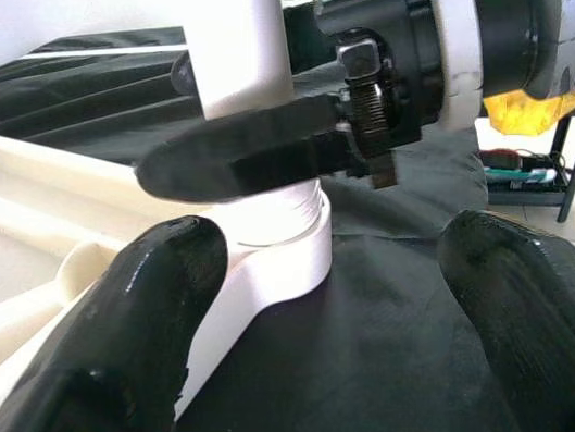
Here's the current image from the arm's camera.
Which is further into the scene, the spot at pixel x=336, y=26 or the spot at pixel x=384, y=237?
spot at pixel x=384, y=237
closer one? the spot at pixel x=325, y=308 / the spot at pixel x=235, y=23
spot at pixel x=235, y=23
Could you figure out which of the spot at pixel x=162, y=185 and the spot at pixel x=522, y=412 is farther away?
spot at pixel x=162, y=185
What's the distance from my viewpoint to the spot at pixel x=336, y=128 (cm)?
13.1
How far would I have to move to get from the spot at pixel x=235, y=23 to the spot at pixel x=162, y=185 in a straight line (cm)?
5.5
